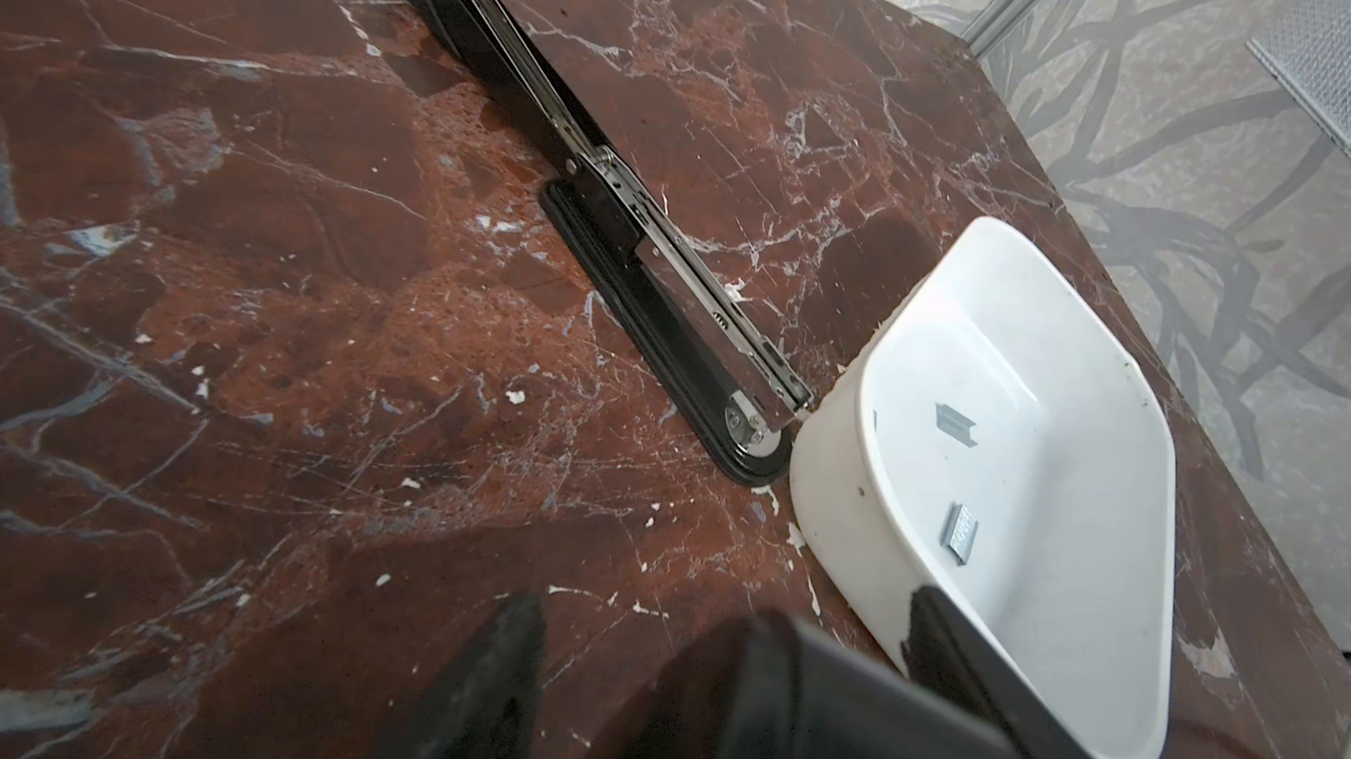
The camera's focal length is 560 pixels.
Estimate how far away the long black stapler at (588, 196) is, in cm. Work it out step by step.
Actual size ≈ 4.1 cm
Opposite edges: (553, 223), (628, 166)
Size in pixels = √((628 - 553)² + (223 - 166)²) = 94 px
Distance = focal length × actual size / size in pixels = 560 × 4.1 / 94 = 24.4 cm
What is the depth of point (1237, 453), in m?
0.569
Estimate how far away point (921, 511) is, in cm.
28.3
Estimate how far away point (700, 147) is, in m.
0.335
